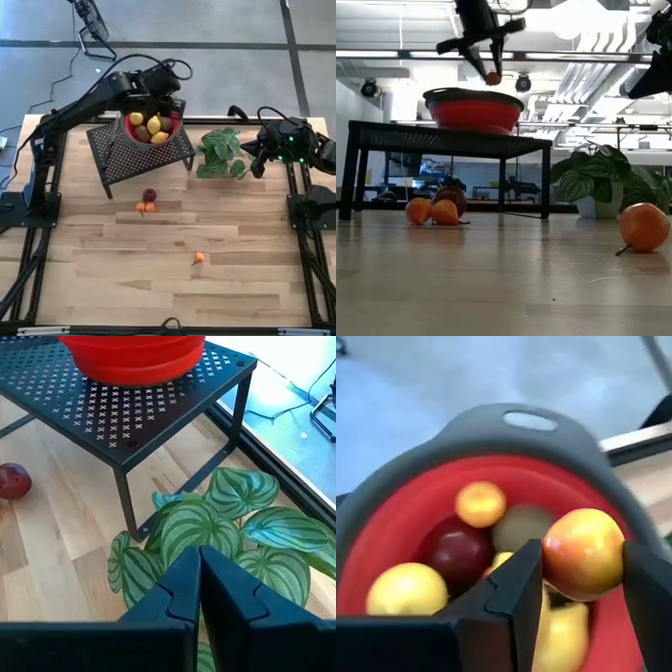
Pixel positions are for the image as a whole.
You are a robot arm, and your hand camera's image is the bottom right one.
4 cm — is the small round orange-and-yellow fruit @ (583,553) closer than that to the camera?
no
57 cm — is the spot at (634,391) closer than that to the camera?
no
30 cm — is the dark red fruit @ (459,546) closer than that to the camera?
yes
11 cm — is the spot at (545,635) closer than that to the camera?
no
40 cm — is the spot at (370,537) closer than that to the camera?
yes
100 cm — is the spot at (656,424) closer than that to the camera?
yes
